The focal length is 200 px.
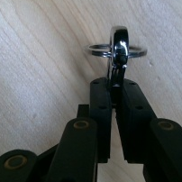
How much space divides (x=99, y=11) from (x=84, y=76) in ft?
0.116

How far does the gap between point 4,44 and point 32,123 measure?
46 millimetres

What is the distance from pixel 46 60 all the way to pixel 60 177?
0.070 meters

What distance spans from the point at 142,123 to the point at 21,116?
0.232 feet

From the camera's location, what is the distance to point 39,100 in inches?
4.35

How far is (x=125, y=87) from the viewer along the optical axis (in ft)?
0.291

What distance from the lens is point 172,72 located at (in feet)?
0.369

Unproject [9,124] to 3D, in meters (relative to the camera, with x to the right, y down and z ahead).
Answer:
(-0.047, 0.019, 0.113)

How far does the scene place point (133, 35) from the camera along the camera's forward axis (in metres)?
0.106

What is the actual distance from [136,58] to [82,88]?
0.114 feet

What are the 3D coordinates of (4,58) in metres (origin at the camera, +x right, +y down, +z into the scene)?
(-0.045, -0.017, 0.104)

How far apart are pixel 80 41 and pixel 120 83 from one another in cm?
3.5

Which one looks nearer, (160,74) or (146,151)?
(146,151)

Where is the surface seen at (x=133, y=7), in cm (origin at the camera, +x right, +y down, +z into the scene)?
(2.3, -4.4, 10.2)

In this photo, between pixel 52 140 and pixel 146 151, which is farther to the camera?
pixel 52 140

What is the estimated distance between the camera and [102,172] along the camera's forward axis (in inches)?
4.91

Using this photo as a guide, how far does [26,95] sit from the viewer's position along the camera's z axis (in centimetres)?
10.9

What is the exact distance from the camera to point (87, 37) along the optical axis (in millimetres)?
104

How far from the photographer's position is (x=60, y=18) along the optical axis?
101 mm

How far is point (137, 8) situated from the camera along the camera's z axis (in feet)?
0.337
